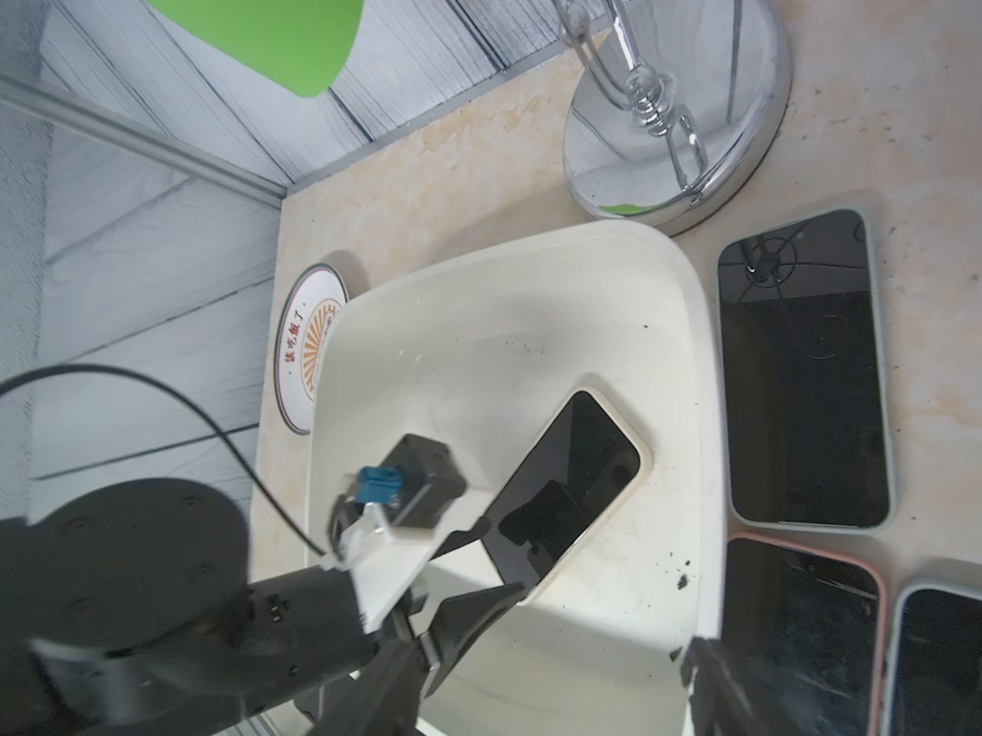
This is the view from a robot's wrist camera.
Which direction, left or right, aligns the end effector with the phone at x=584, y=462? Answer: right
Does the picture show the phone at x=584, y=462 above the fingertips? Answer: yes
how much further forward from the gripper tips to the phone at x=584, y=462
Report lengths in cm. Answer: 16.8cm
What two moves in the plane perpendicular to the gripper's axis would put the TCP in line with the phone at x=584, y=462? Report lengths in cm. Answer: 1.7cm to the right, then 7.0cm down
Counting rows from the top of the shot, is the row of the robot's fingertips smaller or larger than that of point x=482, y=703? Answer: smaller
